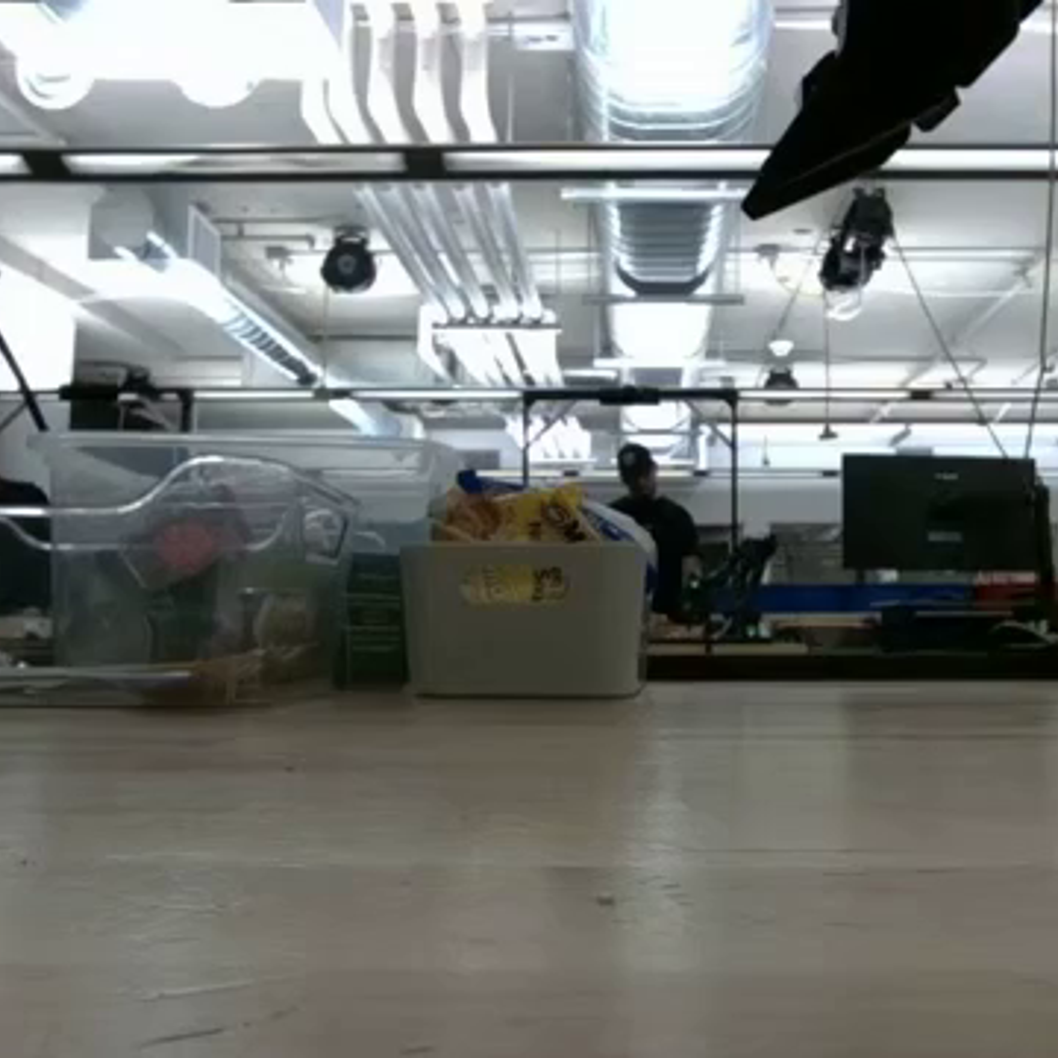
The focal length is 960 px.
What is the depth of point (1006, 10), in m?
0.35
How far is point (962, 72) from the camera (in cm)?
37.2
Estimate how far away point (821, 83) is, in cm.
39.4
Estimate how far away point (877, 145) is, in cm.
53.1
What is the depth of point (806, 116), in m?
0.40
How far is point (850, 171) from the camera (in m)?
0.49
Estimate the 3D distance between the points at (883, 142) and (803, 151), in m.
0.15
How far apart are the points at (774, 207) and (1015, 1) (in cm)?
15.4
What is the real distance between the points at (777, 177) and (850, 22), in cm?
6.4
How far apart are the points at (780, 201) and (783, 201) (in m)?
0.002
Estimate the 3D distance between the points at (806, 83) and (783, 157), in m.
0.11
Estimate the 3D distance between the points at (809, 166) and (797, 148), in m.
0.009
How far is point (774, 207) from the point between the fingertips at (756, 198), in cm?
4.1
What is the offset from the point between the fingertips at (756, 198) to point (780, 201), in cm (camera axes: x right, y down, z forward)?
1.7, -1.2, 3.8
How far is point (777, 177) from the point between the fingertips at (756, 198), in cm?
4.3
